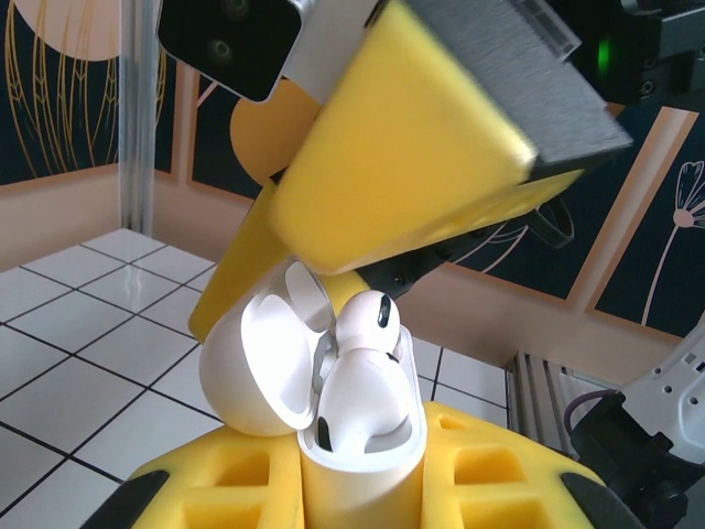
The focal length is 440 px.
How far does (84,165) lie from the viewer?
68.6 centimetres

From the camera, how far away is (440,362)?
2.100ft

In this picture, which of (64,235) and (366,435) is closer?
(366,435)

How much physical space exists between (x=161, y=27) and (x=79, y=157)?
0.648 m

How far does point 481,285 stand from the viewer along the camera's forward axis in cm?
69.7

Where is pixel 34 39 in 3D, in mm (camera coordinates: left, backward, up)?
(403, -552, 291)

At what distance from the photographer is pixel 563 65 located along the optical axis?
8.4 centimetres

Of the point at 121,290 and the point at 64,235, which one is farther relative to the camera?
the point at 64,235

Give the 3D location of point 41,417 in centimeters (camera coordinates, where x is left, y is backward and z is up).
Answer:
(29.3, -40.8, -14.2)

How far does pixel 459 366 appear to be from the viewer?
0.643 meters

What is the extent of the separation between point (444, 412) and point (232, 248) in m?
0.080

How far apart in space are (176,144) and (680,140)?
75.7cm

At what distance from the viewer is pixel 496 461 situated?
0.069 meters

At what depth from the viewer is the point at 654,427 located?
0.350 metres

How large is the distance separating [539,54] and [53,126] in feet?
2.368

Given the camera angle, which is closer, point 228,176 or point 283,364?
point 283,364

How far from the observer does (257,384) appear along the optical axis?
6.2cm

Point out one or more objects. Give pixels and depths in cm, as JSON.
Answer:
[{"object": "white charging case", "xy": [361, 461], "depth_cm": 6.4}, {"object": "lid", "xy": [262, 369], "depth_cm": 6.4}]
